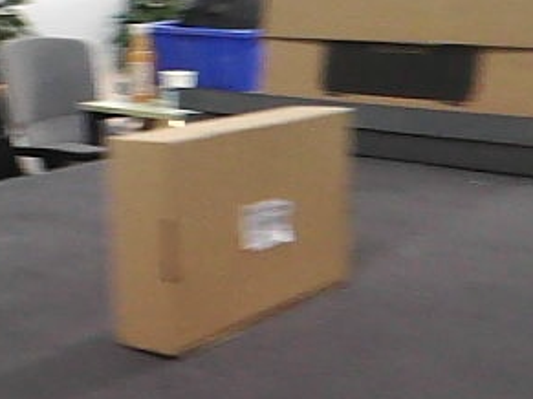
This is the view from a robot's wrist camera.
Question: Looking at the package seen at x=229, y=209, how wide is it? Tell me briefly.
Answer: I'd say 0.15 m.

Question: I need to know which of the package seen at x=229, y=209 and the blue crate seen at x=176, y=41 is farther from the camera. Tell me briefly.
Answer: the blue crate

